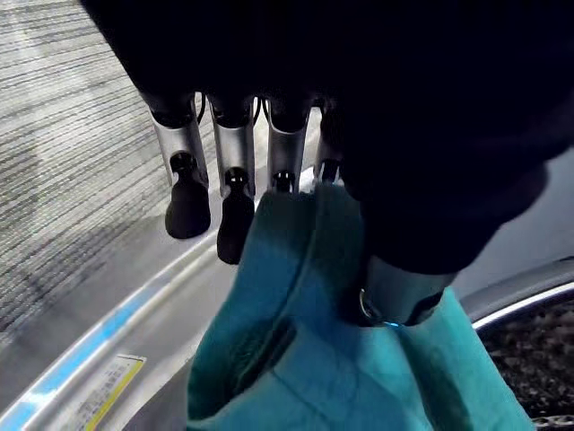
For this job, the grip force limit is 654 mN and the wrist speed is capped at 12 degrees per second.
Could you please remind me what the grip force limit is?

654 mN.

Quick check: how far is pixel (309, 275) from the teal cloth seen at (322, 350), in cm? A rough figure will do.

That's roughly 2 cm.

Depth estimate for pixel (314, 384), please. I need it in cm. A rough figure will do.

It's 7 cm away.

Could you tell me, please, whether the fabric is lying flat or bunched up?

Bunched up, with folds.

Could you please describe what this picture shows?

A robotic hand with metallic, black-tipped fingers is holding a piece of fabric in front of a grey surface with a curved edge, with a ribbed, striped surface at the left.

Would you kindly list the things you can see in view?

I can see a robotic hand, a teal cloth, a grey curved surface with a blue strip and a yellow and white label, a ribbed grey surface, and a dark speckled area at the lower right.

